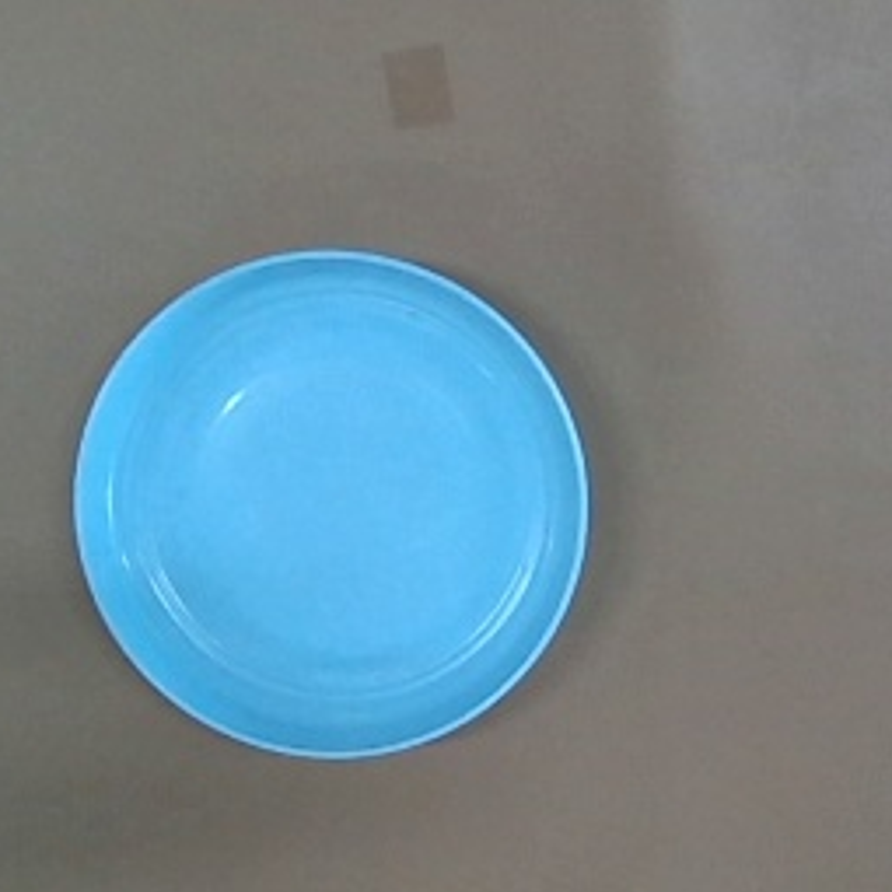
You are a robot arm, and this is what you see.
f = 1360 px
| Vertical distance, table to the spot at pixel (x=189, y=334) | 1.8 centimetres |
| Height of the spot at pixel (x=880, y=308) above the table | 0.0 centimetres |
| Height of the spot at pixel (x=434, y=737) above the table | 2.5 centimetres |
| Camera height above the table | 54.7 centimetres |
